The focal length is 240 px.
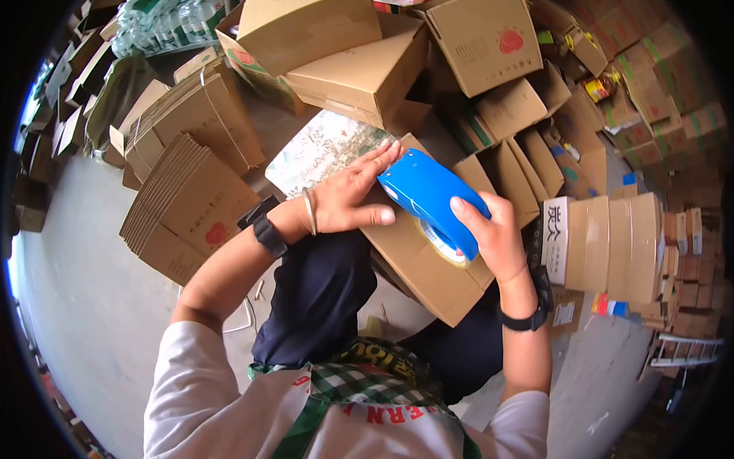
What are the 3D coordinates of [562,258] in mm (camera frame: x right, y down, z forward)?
(578, 90, 535)

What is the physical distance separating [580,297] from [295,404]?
932 millimetres

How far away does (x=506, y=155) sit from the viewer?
2.094ft

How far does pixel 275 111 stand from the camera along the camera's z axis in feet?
2.474

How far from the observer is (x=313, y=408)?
0.613 feet

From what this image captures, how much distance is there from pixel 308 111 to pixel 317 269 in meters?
0.691

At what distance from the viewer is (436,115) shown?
0.811 m

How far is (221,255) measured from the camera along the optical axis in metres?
0.253

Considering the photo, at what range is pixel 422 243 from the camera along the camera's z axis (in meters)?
0.334

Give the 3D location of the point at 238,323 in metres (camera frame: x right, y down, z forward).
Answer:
(-0.441, 0.322, 0.694)

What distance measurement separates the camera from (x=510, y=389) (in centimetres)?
24.8

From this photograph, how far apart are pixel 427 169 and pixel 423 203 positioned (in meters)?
0.041

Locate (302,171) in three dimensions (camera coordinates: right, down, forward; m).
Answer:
(-0.159, -0.142, 0.567)

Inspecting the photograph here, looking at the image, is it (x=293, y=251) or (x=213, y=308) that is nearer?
(x=213, y=308)

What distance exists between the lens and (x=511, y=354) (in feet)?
0.832

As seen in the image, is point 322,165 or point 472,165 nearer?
point 322,165

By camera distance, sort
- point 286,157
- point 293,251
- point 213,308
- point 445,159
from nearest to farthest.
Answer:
point 213,308 → point 293,251 → point 286,157 → point 445,159

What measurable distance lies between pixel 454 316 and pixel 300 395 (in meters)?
0.244

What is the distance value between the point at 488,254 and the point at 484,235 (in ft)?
0.074

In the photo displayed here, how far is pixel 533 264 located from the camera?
25.69 inches

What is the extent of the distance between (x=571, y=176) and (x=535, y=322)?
96.0 centimetres

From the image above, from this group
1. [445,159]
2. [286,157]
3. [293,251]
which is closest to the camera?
[293,251]

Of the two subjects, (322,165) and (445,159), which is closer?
(322,165)
